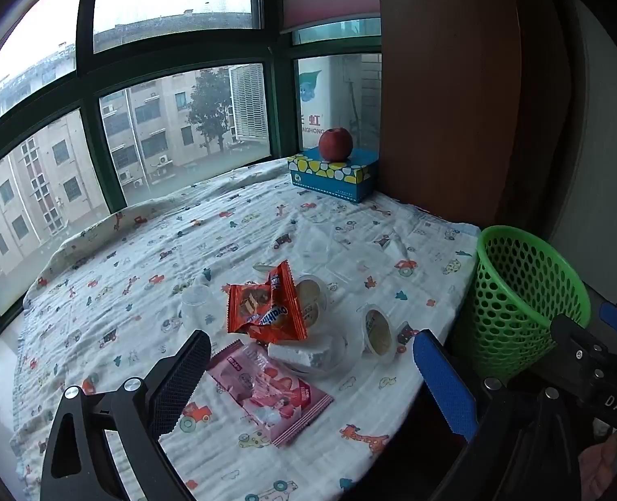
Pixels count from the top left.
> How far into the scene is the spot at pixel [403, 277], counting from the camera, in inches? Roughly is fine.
15 in
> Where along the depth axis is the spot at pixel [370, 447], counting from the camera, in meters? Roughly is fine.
0.18 m
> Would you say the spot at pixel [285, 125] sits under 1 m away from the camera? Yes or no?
yes
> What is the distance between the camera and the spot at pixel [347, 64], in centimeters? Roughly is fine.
90 cm
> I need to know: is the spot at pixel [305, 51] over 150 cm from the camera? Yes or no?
no
